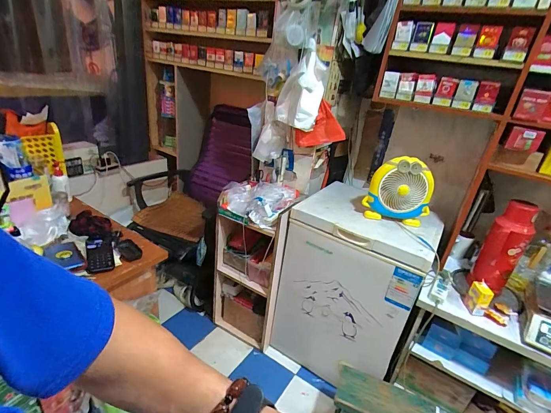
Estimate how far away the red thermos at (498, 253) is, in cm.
118.2
